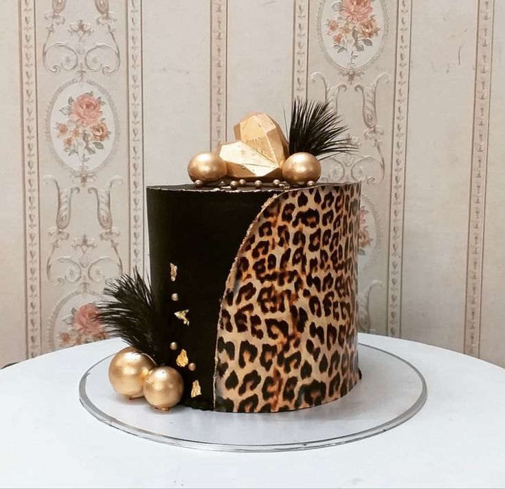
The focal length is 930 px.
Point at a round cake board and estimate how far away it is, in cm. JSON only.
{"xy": [268, 429], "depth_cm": 64.1}
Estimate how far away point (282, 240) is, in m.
0.666
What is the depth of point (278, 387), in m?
0.676
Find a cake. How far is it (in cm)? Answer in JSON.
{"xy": [247, 277], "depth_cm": 66.6}
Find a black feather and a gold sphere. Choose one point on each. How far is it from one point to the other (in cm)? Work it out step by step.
Black feather: pixel (137, 316), depth ≈ 70.5 cm
Gold sphere: pixel (129, 371), depth ≈ 67.8 cm
Gap in the image plane ≈ 3.8 cm
Depth gap = 70.5 − 67.8 = 2.7 cm
Distance = √(gap in the image plane² + depth gap²) = √(3.8² + 2.7²) = 4.7 cm
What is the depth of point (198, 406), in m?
0.681
